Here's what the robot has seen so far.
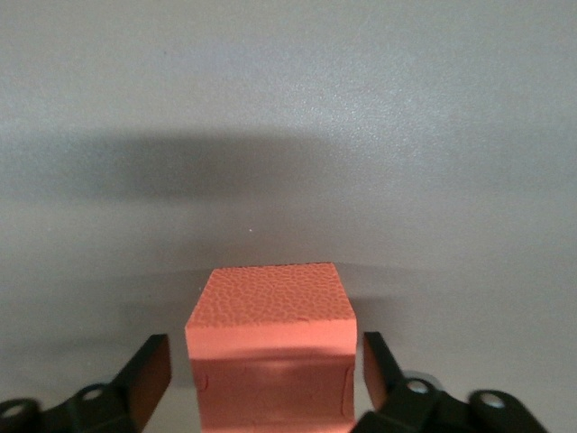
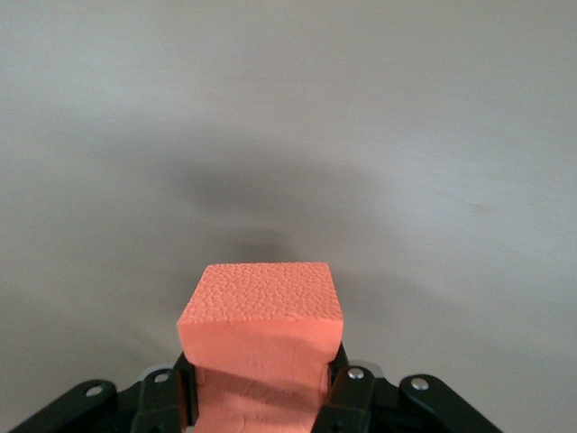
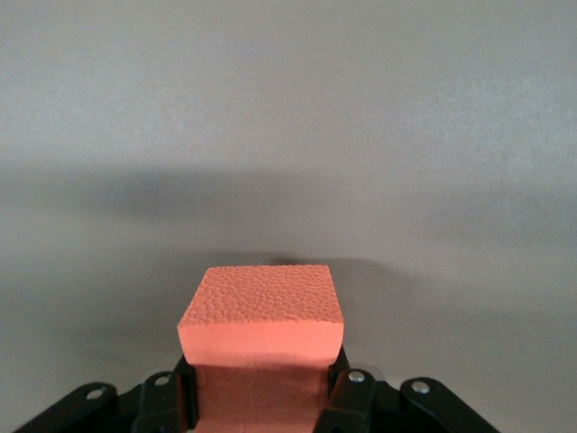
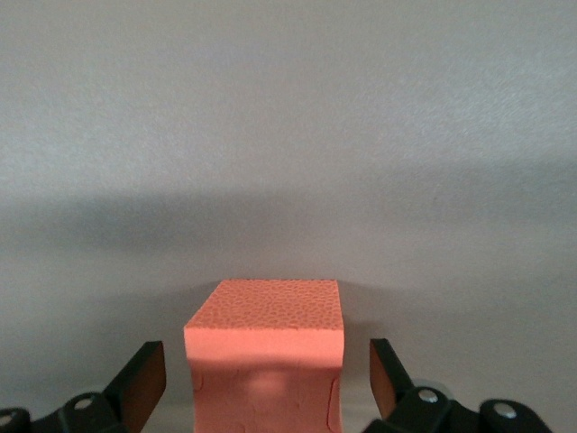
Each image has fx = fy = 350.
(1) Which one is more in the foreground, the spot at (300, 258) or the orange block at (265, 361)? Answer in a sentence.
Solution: Between the spot at (300, 258) and the orange block at (265, 361), the lens is nearest to the orange block at (265, 361).
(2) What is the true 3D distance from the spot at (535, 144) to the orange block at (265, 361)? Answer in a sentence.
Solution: distance from the spot at (535, 144) to the orange block at (265, 361) is roughly 15.7cm
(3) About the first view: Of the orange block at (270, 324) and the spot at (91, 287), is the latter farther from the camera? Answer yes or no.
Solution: Yes
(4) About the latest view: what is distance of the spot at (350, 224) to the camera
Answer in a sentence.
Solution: Relative to the camera, the spot at (350, 224) sits at a depth of 17.3cm.
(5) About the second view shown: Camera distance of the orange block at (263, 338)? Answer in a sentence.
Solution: The camera sees the orange block at (263, 338) at a depth of 12.2cm.
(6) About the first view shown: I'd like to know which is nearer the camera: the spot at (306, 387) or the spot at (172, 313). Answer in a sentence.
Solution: Depth-wise, of the spot at (306, 387) and the spot at (172, 313), the nearer is the spot at (306, 387).
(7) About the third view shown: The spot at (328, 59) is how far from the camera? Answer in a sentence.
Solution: Along the camera's viewing axis, the spot at (328, 59) is 19.2cm out.
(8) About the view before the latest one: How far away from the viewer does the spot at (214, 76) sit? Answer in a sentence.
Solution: The camera sees the spot at (214, 76) at a depth of 20.4cm.
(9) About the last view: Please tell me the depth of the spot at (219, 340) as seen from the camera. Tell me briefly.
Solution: From the lens, the spot at (219, 340) is about 12.9cm away.
